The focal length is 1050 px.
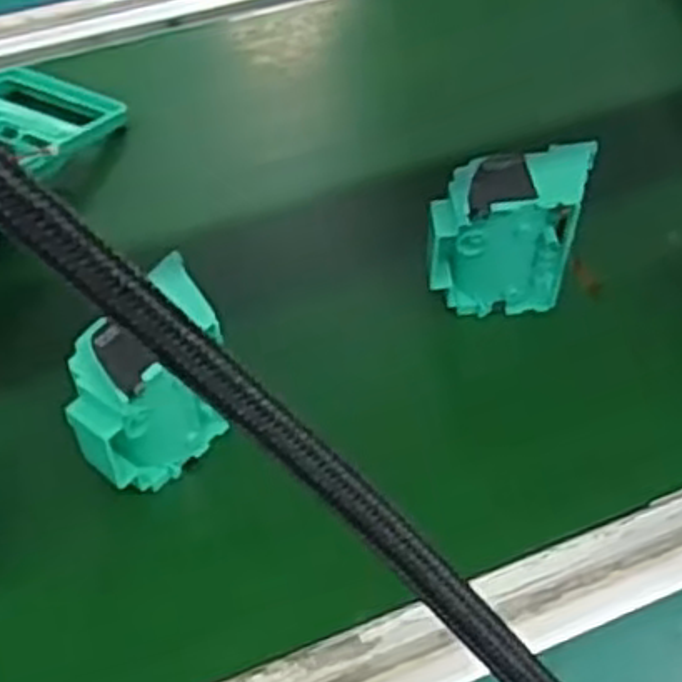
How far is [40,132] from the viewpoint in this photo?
1.883 feet

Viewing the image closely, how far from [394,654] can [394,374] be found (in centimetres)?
15.5

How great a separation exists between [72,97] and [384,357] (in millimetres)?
239

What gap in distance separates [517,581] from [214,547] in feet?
0.414

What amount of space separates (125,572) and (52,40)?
14.66 inches

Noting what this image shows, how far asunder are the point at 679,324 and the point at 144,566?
0.300 metres

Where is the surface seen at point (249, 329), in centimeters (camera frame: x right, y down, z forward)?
(-4.5, -0.5, 51.9)

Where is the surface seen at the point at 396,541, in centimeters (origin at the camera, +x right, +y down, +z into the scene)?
(0.7, 2.4, 12.5)

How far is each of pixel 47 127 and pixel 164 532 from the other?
25.4 cm

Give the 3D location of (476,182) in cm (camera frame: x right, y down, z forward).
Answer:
(6.0, -7.0, 47.2)

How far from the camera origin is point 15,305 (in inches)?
20.29

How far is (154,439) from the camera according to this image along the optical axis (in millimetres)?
437

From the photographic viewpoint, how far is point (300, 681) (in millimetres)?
397

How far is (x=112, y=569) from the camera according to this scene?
16.96 inches

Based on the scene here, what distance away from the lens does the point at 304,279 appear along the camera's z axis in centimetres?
54.2

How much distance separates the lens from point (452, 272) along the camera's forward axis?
504 millimetres

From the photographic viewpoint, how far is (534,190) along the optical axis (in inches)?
18.43

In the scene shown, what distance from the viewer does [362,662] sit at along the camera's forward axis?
401mm
